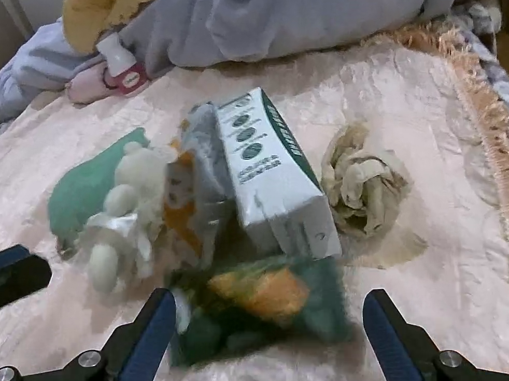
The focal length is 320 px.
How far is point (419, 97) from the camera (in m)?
0.204
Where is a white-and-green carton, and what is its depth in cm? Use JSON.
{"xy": [282, 205], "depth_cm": 12.8}
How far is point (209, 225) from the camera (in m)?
0.155
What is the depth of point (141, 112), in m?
0.370
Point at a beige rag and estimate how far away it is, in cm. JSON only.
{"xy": [366, 184], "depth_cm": 13.0}
